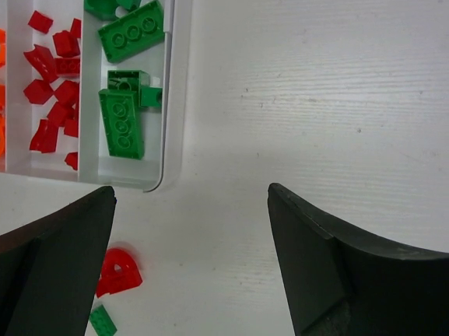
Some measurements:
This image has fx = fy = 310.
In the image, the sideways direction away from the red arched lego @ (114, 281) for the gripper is right.
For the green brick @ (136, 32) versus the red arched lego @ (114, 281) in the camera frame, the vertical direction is up.
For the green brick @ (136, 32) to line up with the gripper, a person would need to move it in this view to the right.
